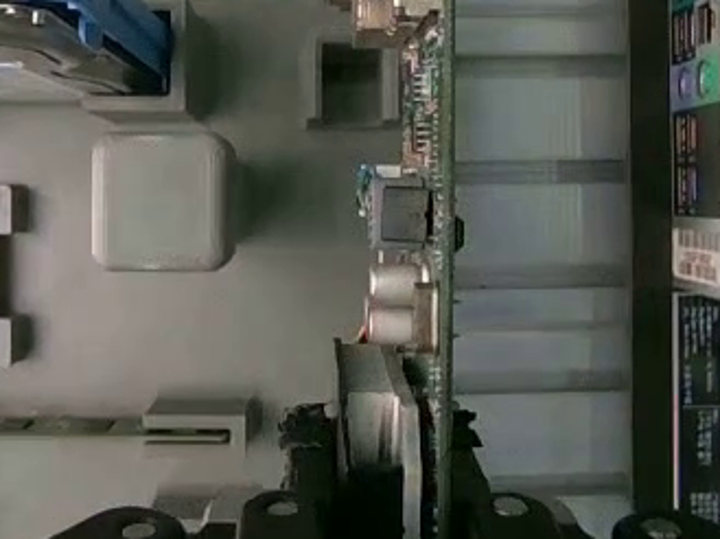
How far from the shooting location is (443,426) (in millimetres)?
125

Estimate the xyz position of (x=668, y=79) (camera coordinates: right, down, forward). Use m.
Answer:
(0.110, -0.068, 0.306)

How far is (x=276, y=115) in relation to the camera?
313 mm

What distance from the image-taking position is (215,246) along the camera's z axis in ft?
0.585

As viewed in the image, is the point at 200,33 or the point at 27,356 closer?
the point at 200,33

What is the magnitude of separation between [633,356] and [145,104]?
0.193 m

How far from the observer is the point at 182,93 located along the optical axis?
0.895 ft

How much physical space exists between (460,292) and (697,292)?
8.3cm

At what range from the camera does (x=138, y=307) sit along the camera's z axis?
318mm

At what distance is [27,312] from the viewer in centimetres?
31.5

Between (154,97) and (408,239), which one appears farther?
(154,97)

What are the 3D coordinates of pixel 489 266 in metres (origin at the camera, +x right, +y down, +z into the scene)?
(0.048, -0.002, 0.328)

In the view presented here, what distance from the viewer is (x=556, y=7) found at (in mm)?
319

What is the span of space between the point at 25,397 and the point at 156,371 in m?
0.049

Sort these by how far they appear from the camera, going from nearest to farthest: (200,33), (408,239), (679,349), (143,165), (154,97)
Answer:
(408,239)
(143,165)
(154,97)
(200,33)
(679,349)

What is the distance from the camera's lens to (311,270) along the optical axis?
1.048 ft

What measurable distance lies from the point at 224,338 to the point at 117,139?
0.154 meters

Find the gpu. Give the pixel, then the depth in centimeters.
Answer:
(432, 218), 13.8 centimeters
